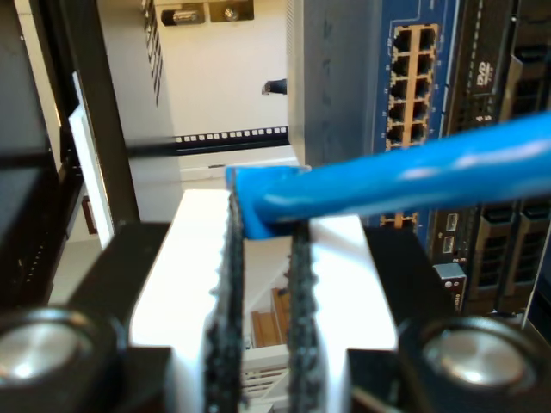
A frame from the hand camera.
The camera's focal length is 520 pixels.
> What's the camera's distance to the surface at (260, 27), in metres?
2.962
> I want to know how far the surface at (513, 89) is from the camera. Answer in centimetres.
32.0
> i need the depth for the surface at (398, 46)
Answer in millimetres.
308
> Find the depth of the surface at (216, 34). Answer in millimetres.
2948
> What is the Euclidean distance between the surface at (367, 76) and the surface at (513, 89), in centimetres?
8.8
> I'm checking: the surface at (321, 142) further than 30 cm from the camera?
Yep.
